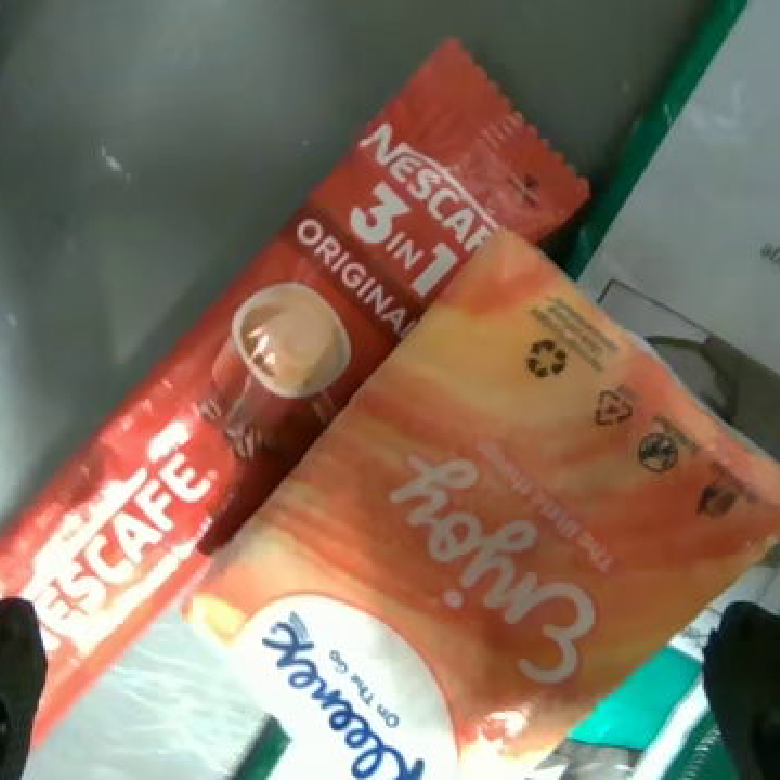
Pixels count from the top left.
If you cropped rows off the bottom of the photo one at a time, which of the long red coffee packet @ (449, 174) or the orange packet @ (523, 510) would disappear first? the orange packet
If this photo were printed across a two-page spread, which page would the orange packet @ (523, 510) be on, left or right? right
